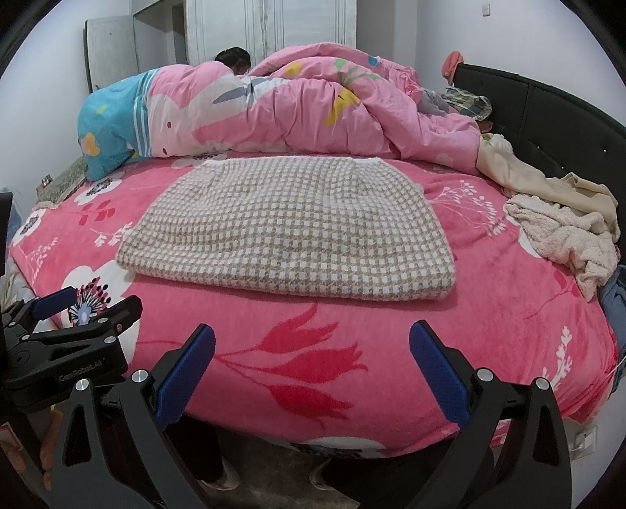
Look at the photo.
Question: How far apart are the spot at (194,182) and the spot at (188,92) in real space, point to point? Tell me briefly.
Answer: The spot at (194,182) and the spot at (188,92) sit about 329 millimetres from each other.

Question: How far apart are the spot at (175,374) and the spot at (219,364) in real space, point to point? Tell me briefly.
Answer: The spot at (175,374) and the spot at (219,364) sit about 172 millimetres from each other.

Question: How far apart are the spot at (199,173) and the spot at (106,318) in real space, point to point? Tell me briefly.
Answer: The spot at (199,173) and the spot at (106,318) sit about 385 millimetres from each other.

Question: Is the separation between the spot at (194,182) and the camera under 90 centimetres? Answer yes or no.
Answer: Yes

